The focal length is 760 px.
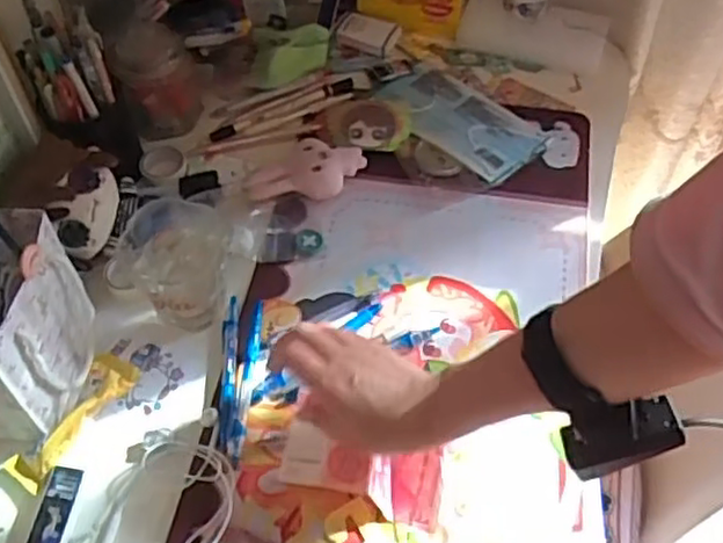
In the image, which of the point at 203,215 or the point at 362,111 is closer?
the point at 203,215

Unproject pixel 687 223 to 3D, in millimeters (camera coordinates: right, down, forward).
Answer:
(158, -23, 377)

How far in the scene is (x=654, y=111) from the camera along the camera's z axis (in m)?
0.903

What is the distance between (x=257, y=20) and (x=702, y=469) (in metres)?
0.624

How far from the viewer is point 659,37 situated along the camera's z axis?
2.701 feet

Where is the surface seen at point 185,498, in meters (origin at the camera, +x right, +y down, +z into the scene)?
(-0.133, 0.171, 0.577)

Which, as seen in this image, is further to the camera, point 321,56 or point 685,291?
point 321,56

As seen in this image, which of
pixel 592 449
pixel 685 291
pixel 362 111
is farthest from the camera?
pixel 362 111

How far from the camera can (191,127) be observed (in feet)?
2.673

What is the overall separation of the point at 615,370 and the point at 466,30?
0.552m

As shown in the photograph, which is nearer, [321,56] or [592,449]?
[592,449]

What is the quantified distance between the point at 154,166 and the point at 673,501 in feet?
1.864

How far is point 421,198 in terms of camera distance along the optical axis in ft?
2.473

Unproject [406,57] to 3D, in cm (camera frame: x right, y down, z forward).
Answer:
(5.1, -24.5, 87.0)

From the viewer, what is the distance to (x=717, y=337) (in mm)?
391

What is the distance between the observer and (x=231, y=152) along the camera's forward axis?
0.790 m

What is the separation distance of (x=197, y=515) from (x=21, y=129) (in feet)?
1.238

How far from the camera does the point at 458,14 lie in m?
0.865

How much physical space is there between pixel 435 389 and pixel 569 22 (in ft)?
1.724

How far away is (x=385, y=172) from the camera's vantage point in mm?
761

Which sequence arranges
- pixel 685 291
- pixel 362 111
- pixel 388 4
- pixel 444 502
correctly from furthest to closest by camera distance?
pixel 388 4
pixel 362 111
pixel 444 502
pixel 685 291

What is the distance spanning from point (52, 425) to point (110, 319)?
0.115 metres

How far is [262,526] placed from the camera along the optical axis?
1.883ft
